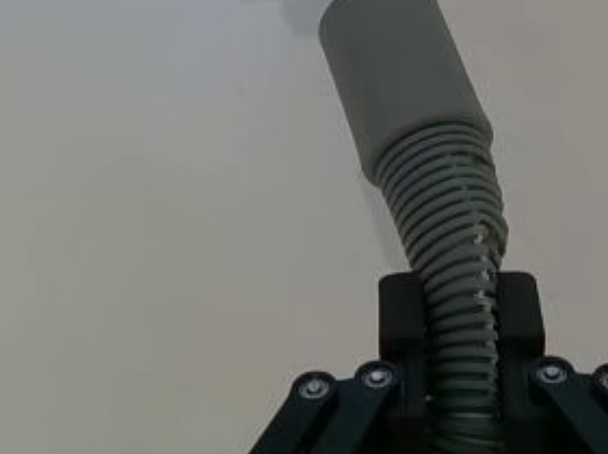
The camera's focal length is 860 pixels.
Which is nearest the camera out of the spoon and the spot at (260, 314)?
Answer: Not in this picture.
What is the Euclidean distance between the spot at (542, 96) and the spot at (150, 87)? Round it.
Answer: 17 cm.
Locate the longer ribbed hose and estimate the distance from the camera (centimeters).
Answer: (459, 232), 16 cm
